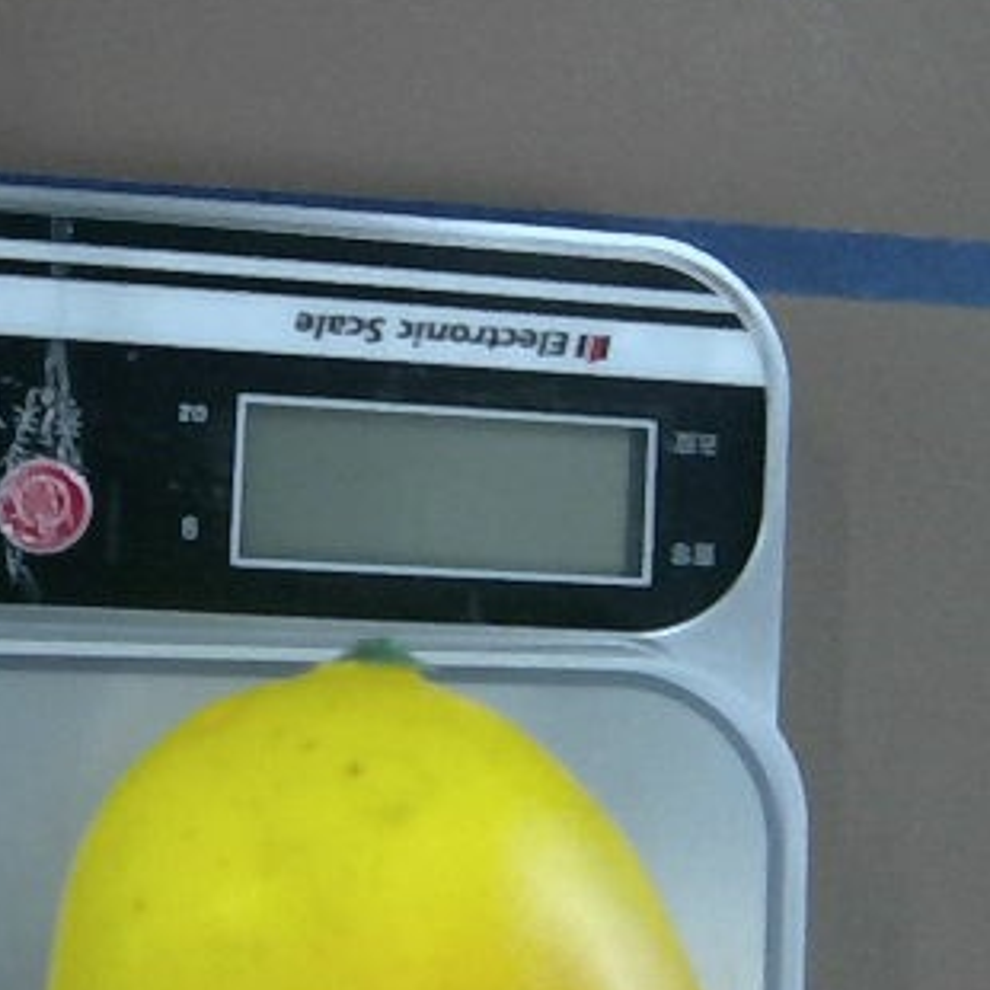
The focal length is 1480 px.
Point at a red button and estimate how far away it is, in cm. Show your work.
Pixel: (46, 506)
Endpoints: (43, 458), (43, 554)
Span in the image = 554 - 458 = 96 px
Real span ~ 1.1 cm
Depth = focal length * real span / span in the image = 1480 * 1.1 / 96 = 17.0 cm
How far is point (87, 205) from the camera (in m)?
0.18
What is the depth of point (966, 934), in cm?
21.4
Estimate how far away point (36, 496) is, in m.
0.18
